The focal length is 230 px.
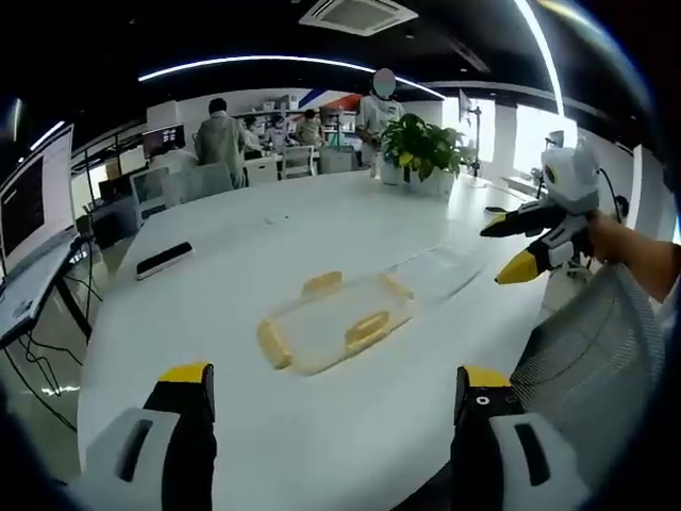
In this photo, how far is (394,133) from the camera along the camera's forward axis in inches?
30.80

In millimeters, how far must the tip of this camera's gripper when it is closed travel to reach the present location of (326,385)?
98

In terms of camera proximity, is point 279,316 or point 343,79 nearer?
point 279,316

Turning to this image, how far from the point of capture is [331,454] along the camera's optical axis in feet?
0.44

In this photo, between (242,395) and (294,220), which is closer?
(242,395)

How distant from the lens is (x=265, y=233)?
511mm

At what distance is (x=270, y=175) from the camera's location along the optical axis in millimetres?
3012

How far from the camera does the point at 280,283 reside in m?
0.34

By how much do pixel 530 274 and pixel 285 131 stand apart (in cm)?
531.2

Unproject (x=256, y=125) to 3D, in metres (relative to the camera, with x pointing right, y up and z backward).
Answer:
(-1.804, 3.065, -4.094)

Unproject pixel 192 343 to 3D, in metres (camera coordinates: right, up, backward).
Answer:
(-0.184, -0.101, -0.227)

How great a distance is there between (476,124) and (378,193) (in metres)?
2.02

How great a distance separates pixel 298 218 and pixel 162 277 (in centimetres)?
37.9

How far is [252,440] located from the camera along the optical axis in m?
0.14

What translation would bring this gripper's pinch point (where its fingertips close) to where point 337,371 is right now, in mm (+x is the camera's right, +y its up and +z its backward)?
(2, -59, -85)

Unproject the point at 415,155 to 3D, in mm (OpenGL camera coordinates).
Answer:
(297, 410, -759)

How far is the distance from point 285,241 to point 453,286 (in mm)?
343

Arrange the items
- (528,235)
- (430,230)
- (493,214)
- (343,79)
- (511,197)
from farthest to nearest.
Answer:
(343,79) > (511,197) > (493,214) > (430,230) > (528,235)

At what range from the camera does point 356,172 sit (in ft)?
4.38

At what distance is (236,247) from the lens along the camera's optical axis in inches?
17.86

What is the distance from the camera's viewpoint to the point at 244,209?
70.8cm

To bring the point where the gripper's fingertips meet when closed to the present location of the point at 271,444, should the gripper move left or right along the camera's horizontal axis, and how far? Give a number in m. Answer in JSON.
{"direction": "left", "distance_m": 0.053}

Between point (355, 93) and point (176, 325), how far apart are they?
5.99m

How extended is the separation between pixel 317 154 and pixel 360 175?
81.02 inches

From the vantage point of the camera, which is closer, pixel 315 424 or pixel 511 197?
pixel 315 424

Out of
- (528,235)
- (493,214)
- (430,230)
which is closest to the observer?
(528,235)

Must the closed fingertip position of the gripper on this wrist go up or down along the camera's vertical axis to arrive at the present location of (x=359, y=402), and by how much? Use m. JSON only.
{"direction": "down", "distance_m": 0.078}
